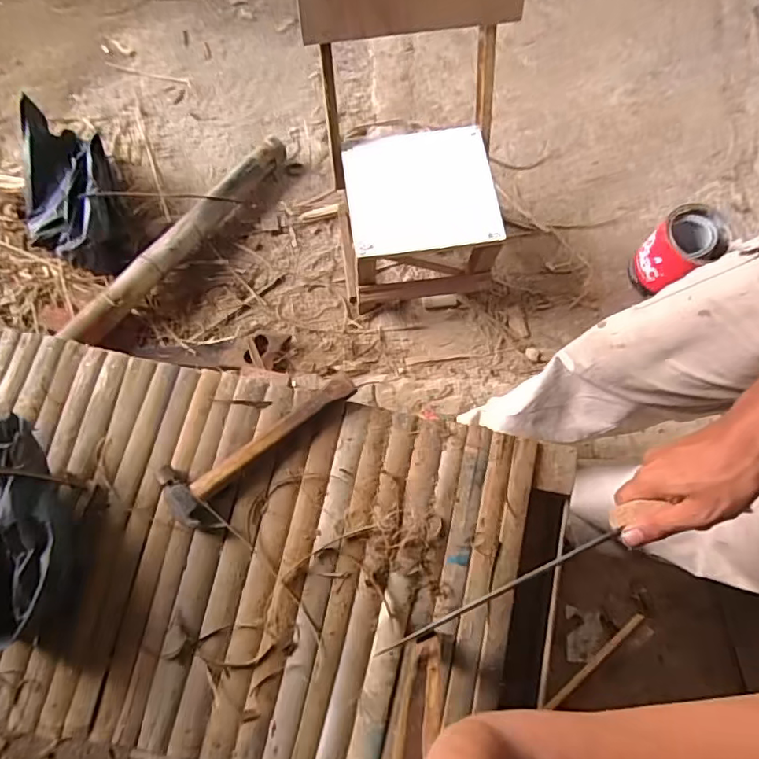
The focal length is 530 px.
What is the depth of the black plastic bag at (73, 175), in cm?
118.4
